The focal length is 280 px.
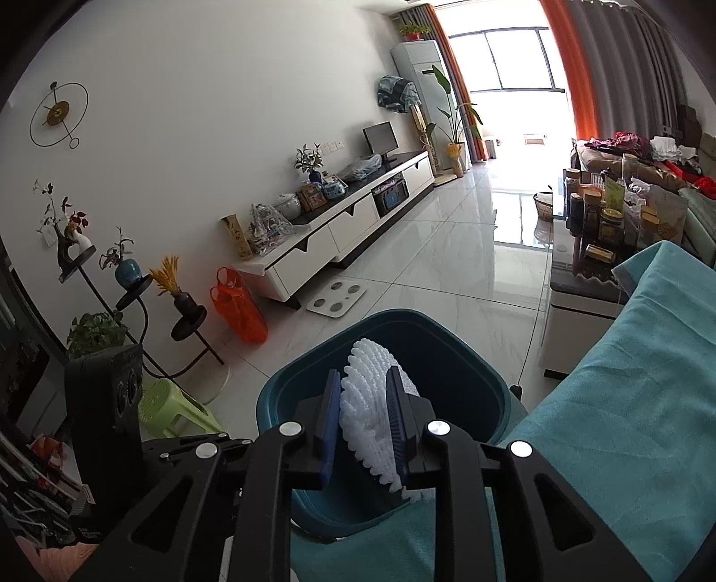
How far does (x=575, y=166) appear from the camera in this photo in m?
0.943

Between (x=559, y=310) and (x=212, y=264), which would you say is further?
(x=212, y=264)

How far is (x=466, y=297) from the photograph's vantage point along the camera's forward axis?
130.7 cm

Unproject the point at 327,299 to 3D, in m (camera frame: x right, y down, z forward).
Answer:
(-0.201, -0.065, 1.657)

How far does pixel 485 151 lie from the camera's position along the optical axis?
290.6 centimetres

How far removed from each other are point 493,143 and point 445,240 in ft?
7.985

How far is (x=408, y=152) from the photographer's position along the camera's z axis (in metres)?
2.679

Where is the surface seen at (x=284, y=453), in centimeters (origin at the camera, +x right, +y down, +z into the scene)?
(-2.1, 4.0, 6.8)

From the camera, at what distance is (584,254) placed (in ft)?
2.101

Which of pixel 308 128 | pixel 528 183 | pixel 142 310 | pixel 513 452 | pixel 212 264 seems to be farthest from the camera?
pixel 528 183

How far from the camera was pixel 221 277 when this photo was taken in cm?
149.8

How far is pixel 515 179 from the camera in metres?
2.283

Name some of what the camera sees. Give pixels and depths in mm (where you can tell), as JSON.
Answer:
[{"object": "white foam net sleeve", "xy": [374, 403]}, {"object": "green stool", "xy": [175, 412]}, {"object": "scale", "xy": [336, 300], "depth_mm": 1621}, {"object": "table", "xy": [627, 403]}, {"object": "white TV cabinet", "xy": [340, 228], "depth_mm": 1793}, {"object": "orange bag", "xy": [237, 309], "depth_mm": 1436}]

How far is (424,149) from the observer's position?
252.9 cm

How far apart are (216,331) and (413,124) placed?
3011 mm

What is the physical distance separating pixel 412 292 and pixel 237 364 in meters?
1.084

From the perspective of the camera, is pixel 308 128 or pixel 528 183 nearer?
pixel 308 128

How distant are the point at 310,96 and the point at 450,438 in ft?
8.088
